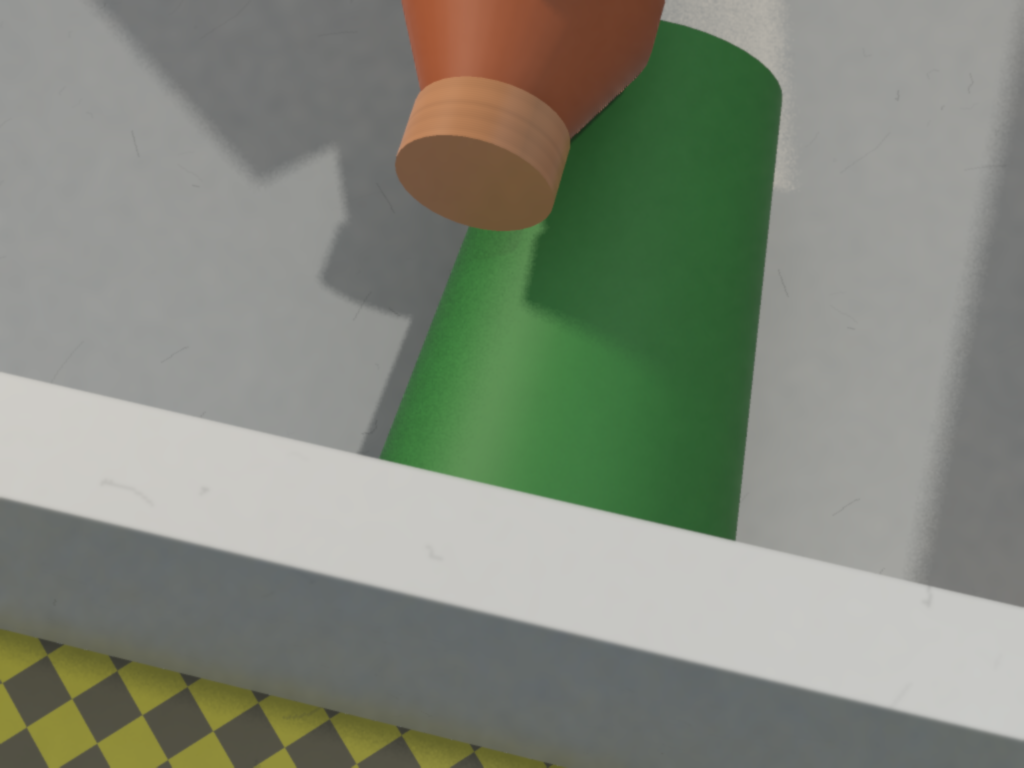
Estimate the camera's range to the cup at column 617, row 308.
36.6 centimeters.

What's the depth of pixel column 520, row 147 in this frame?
33.6 centimeters.

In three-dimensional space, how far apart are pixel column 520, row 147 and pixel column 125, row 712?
17.0 centimeters.

